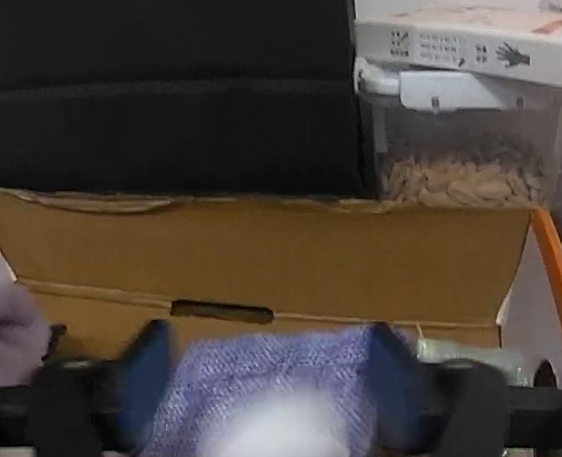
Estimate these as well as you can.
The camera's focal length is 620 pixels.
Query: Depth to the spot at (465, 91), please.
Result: 28.3 centimeters
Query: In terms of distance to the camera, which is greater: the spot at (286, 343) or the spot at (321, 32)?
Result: the spot at (321, 32)
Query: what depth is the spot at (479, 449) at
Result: 7.2 centimeters
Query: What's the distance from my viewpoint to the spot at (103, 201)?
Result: 32.7 centimeters
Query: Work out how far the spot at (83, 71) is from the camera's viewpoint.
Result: 31.5 centimeters
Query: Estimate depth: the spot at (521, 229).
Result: 27.7 centimeters
